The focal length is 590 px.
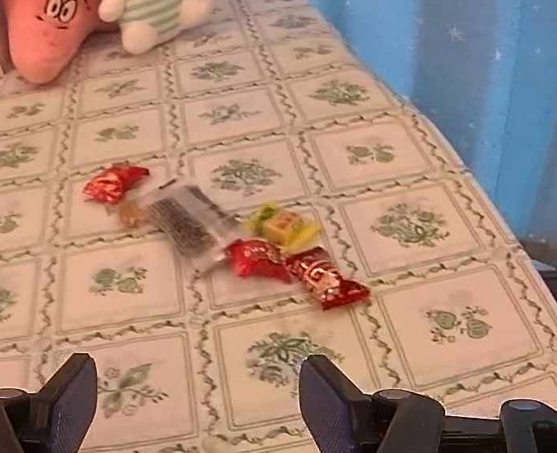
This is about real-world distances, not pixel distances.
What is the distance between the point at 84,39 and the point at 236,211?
14.44 inches

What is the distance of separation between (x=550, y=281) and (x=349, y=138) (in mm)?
1052

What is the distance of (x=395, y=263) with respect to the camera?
39.3 centimetres

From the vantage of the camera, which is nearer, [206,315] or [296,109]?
[206,315]

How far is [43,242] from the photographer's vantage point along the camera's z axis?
1.406 feet

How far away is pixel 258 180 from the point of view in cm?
46.9

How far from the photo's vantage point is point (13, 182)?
48.2 cm

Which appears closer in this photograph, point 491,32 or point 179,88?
point 179,88

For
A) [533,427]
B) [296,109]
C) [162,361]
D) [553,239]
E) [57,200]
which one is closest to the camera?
[533,427]

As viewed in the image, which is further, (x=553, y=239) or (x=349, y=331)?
(x=553, y=239)

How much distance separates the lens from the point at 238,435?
30.8 cm

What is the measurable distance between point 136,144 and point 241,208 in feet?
0.425

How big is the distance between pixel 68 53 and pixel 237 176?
292mm

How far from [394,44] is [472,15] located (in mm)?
145

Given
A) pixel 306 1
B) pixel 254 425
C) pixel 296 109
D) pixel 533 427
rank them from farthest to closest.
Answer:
1. pixel 306 1
2. pixel 296 109
3. pixel 254 425
4. pixel 533 427

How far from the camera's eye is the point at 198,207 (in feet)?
1.361

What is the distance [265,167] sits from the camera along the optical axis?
0.480 metres

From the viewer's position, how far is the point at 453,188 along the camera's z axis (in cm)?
44.4

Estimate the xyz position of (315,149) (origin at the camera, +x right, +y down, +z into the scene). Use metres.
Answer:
(0.031, -0.063, 0.490)

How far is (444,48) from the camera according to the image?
0.932 metres

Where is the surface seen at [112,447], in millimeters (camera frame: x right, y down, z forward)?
(-89, 122, 304)

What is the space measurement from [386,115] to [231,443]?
323 mm

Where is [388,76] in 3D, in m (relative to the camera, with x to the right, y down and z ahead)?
(0.192, -0.254, 0.992)
